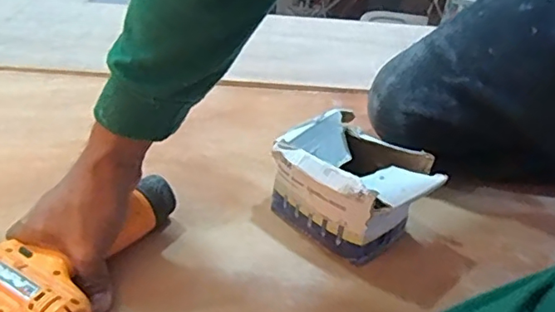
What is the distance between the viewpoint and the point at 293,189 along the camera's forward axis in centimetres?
55.2

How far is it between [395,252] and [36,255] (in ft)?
1.155

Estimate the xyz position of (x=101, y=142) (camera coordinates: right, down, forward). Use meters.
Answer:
(-0.142, -0.011, 0.440)

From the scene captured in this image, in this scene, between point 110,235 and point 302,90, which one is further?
point 302,90

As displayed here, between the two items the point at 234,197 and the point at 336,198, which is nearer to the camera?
the point at 336,198

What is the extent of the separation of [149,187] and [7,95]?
34.5cm

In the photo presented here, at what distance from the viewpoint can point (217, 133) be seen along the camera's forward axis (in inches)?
28.26

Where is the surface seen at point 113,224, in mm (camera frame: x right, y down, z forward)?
(-142, 59, 471)

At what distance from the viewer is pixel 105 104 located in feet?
1.391

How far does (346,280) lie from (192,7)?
308mm

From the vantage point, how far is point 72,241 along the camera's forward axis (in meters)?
0.466

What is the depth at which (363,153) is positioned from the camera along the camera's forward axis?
594 millimetres

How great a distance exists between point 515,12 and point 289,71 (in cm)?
37.2

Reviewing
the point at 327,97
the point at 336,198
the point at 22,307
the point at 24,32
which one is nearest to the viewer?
the point at 22,307

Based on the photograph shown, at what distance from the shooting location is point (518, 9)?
55.9cm

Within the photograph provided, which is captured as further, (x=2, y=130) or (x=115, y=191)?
(x=2, y=130)

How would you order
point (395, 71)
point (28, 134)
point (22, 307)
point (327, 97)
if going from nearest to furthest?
point (22, 307), point (395, 71), point (28, 134), point (327, 97)

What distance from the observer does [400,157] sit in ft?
1.924

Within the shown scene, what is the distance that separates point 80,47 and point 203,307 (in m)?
0.549

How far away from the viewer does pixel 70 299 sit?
0.440 metres

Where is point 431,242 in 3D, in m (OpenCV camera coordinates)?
(0.167, 0.094, 0.588)

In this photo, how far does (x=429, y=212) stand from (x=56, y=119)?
19.24 inches

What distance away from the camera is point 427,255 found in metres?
0.572
